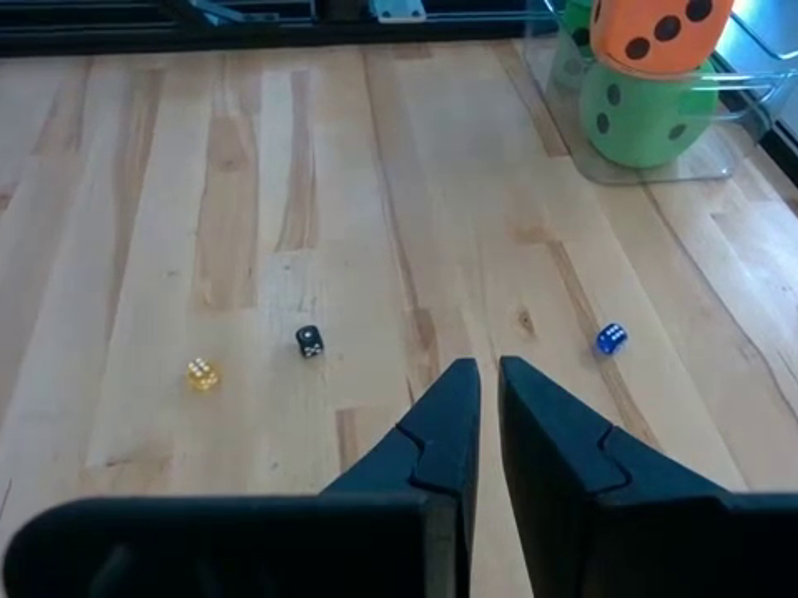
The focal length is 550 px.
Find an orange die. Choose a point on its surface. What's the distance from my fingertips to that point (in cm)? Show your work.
Where the fingertips would meet: pixel (498, 390), depth: about 10.9 cm
Orange die: pixel (655, 35), depth: about 37.3 cm
Ahead = object depth - fingertip depth = 37.3 - 10.9 = 26.4 cm
Right of the fingertips: about 13.5 cm
Down from the fingertips: about -20.0 cm
Total distance = sqrt(ahead^2 + right^2 + down^2) = sqrt(26.4^2 + 13.5^2 + (-20.0)^2) = 35.8 cm
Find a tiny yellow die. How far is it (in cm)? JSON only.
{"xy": [201, 371], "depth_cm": 31.7}
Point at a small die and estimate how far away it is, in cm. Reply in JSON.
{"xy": [308, 338], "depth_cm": 32.6}
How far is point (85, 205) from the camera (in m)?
0.40
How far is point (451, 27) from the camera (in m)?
0.57
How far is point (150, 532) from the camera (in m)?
0.04
